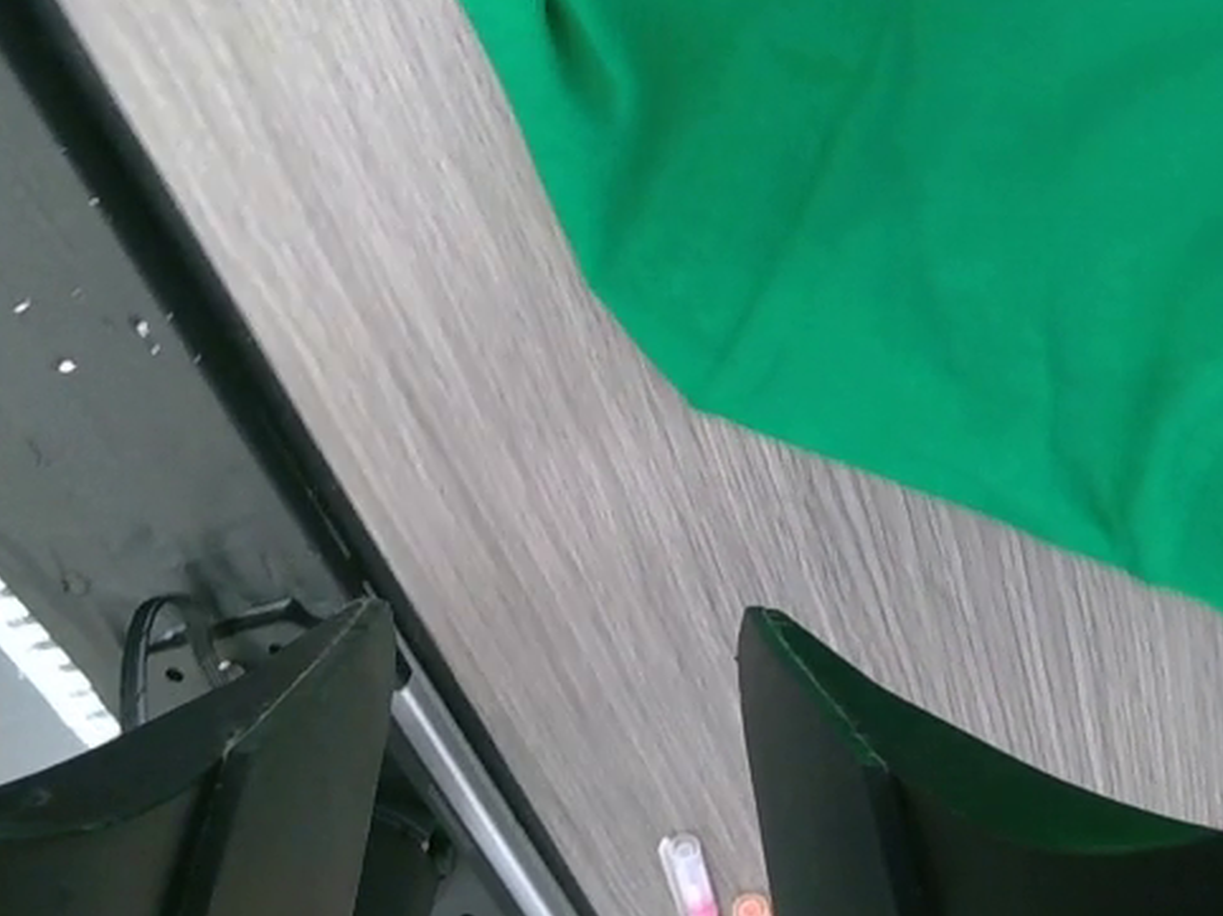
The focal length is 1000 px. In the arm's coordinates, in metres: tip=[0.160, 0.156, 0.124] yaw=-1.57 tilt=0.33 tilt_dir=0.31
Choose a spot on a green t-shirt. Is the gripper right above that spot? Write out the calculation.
Green t-shirt: at (978, 194)
Where the gripper would land: (617, 331)
Offset right in the picture ≈ 0.077 m
Offset up in the picture ≈ 0.038 m
Picture right, in the arm's axes = (cos(yaw), sin(yaw)) = (cos(-1.57), sin(-1.57)) = (0.001, -1.000)
Picture up, in the arm's axes = (-sin(yaw), cos(yaw)) = (1.000, 0.001)
Move = offset right * picture right + offset up * picture up = 0.077 * (0.001, -1.000) + 0.038 * (1.000, 0.001) = (0.038, -0.077) m
Target = tip + move = (0.160, 0.156) + (0.038, -0.077) = (0.198, 0.079) m
Length of the move = sqrt(0.038^2 + (-0.077)^2) = 0.086 m
Lined up (within 0.02 m)? 0.086 >= 0.02, so no
